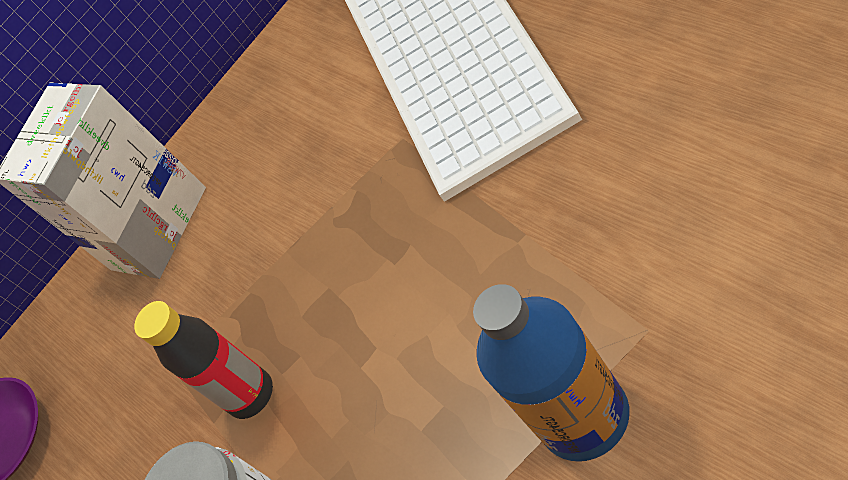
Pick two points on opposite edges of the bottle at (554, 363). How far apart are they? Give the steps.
True size ≈ 6.4 cm
Opposite edges: (508, 404), (586, 336)
Size in the image = √((586 - 508)² + (404 - 336)²) = 103 px
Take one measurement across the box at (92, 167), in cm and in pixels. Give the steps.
True size ≈ 16.9 cm
Opposite edges: (29, 118), (180, 236)
Size in the image = √((180 - 29)² + (236 - 118)²) = 192 px
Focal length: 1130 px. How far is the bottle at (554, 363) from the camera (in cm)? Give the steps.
Distance from the camera = focal length × true size / size in the image = 1130 × 6.4 / 103 = 70.2 cm
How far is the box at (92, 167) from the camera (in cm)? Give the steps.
Distance from the camera = focal length × true size / size in the image = 1130 × 16.9 / 192 = 99.5 cm
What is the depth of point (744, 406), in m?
0.73
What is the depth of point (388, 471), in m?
0.82
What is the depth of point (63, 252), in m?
1.33
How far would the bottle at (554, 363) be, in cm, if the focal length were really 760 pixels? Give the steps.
Distance from the camera = focal length × true size / size in the image = 760 × 6.4 / 103 = 47.2 cm
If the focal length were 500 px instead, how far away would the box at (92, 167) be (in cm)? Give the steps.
Distance from the camera = focal length × true size / size in the image = 500 × 16.9 / 192 = 44.0 cm
